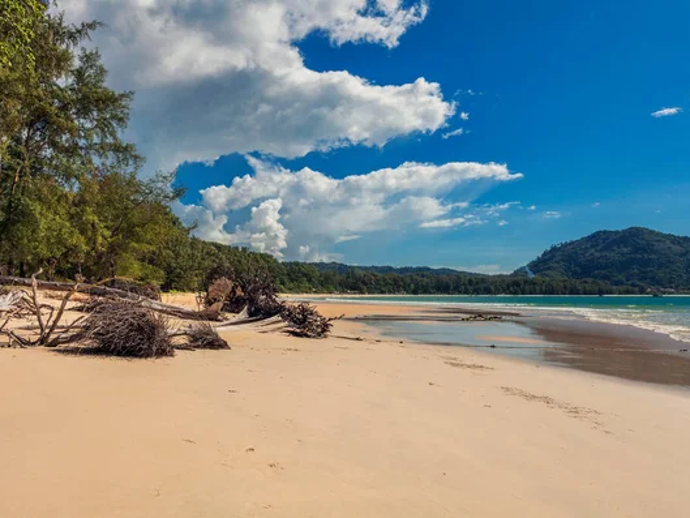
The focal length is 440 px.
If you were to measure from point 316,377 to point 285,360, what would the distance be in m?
1.74

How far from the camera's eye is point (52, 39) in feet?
61.1

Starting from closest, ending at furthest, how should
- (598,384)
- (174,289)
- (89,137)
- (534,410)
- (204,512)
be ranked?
(204,512) < (534,410) < (598,384) < (89,137) < (174,289)

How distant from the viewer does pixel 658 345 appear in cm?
1654

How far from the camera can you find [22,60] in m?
14.6

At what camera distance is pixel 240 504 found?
260cm

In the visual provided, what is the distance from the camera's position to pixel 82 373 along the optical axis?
18.7 ft

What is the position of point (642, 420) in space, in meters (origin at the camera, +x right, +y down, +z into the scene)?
(4.14, 2.25, 6.19)

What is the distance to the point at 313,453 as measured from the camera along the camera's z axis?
3707mm

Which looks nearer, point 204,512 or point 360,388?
point 204,512

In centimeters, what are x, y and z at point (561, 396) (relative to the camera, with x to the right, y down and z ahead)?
(365, 231, 746)

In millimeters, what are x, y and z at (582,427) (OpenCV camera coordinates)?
(2996, 2129, 5596)

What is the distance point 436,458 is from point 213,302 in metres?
17.0

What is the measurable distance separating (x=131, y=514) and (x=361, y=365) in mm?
6809

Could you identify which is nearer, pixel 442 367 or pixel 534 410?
pixel 534 410

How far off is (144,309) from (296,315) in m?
8.36

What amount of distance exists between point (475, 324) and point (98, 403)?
23.8 m

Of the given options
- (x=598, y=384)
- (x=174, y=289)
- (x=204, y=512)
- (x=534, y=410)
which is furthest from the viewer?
(x=174, y=289)

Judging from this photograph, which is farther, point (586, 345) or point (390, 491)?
point (586, 345)

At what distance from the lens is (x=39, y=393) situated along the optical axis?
4507 mm

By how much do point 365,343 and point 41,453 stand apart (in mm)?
11177

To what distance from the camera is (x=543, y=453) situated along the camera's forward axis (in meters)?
4.45

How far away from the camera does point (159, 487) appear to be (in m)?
2.71
